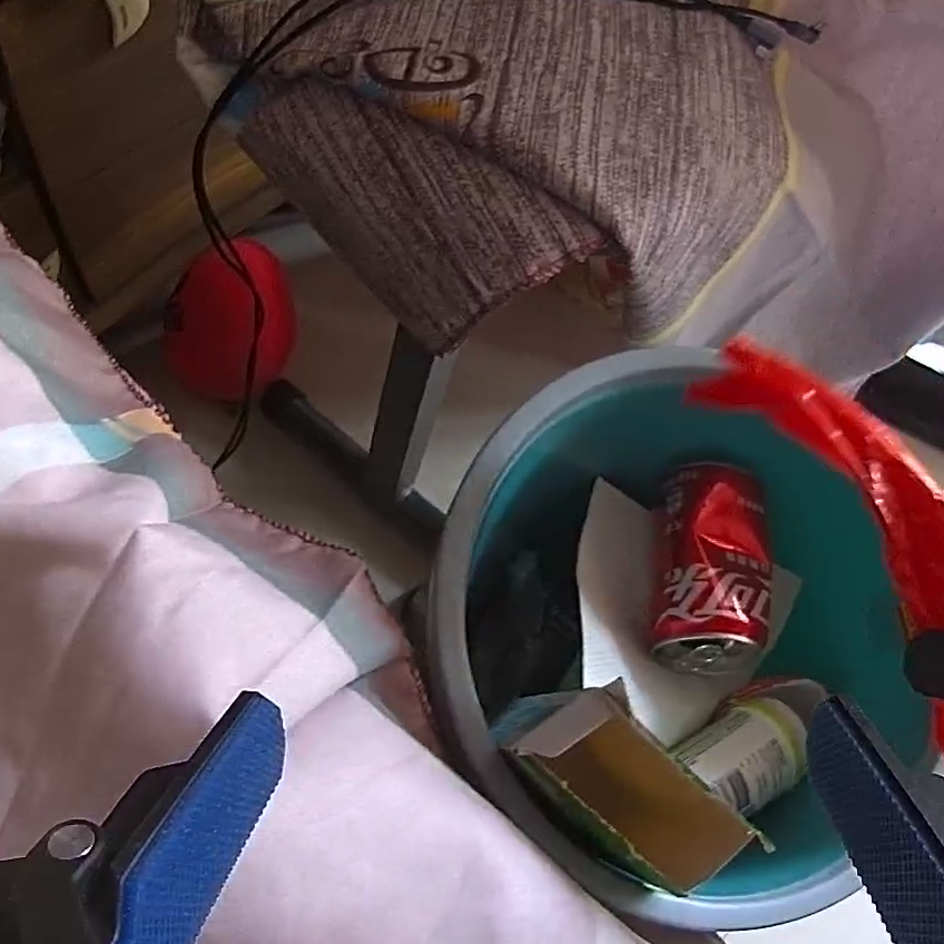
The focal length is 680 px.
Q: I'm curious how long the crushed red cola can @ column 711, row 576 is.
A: 10.2 centimetres.
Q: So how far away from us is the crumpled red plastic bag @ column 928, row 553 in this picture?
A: 17.3 centimetres.
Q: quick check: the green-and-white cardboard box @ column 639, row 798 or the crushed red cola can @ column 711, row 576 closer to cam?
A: The green-and-white cardboard box.
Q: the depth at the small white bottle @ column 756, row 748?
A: 29.8 centimetres.
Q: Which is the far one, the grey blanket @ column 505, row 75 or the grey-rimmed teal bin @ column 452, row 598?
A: The grey blanket.
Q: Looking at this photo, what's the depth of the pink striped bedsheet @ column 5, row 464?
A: 11.9 centimetres.
